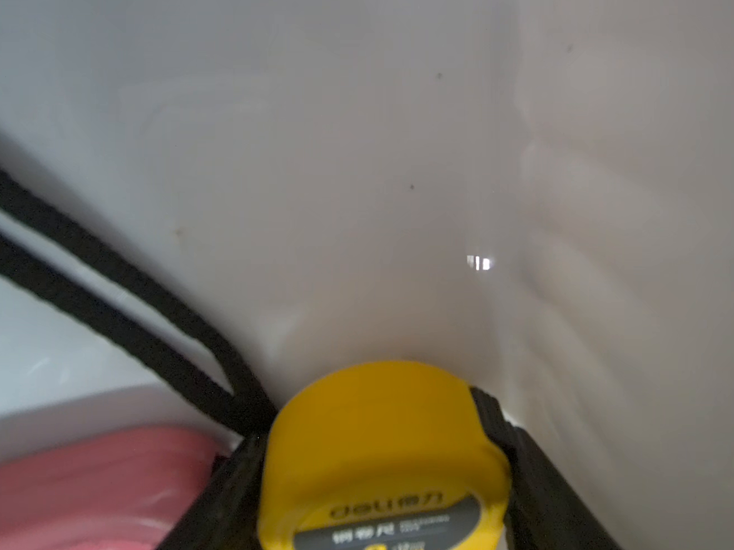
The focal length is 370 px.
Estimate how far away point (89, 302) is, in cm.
7.5
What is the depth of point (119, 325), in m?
0.078
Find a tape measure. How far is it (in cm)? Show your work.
Location: (387, 475)
Edges: (266, 459), (507, 459)
Size in pixels = 507 − 266 = 241 px
True size ≈ 4.8 cm
Depth = focal length × true size ÷ size in pixels = 370 × 4.8 ÷ 241 = 7.4 cm
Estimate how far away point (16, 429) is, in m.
0.090
